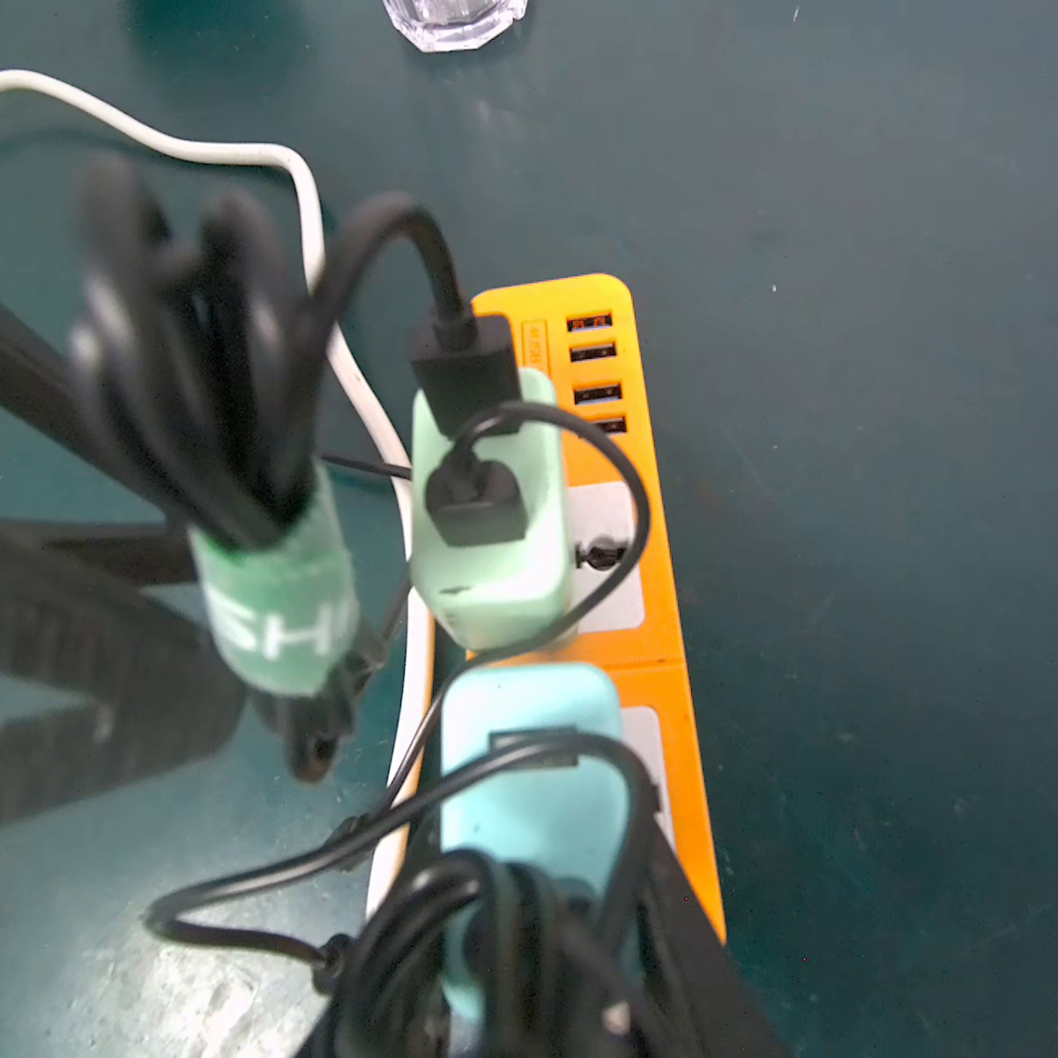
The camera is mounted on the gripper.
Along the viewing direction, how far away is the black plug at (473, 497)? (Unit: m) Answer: Around 0.096 m.
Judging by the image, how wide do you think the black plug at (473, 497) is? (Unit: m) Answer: Probably around 0.015 m.
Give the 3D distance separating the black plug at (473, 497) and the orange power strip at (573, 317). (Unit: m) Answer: I get 0.078 m.
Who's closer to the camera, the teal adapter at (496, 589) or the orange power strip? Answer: the teal adapter
